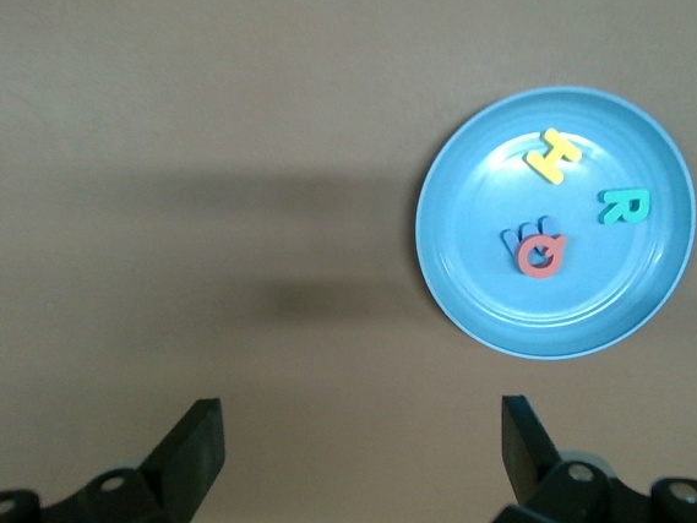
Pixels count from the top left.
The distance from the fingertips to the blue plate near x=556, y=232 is 24 centimetres.
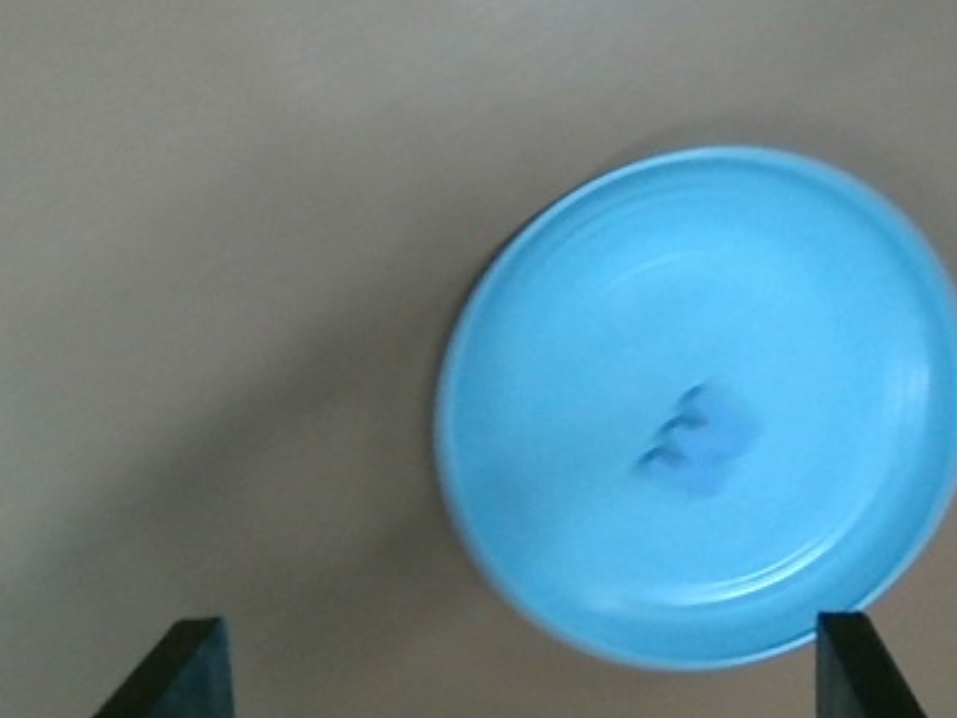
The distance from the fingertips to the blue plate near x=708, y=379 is 23 centimetres.
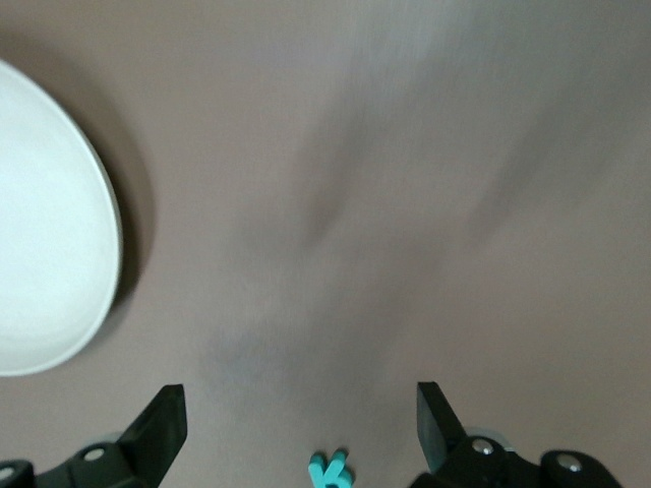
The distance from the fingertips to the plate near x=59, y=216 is 19 centimetres.
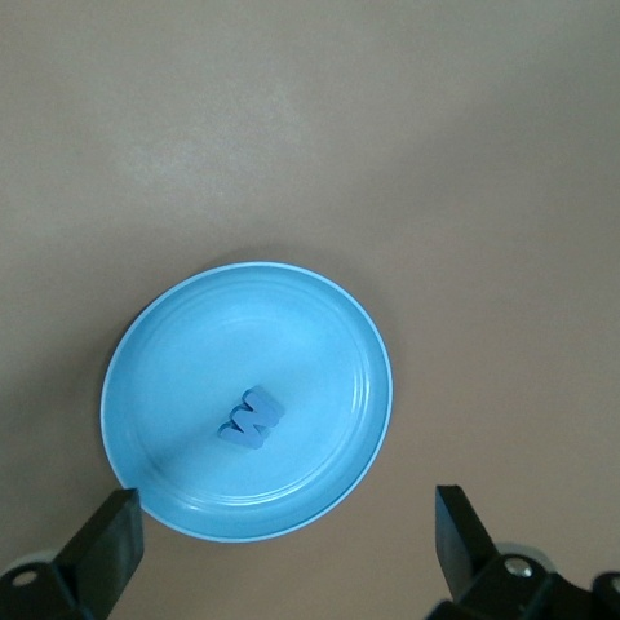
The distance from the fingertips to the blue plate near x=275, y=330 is 20 centimetres.
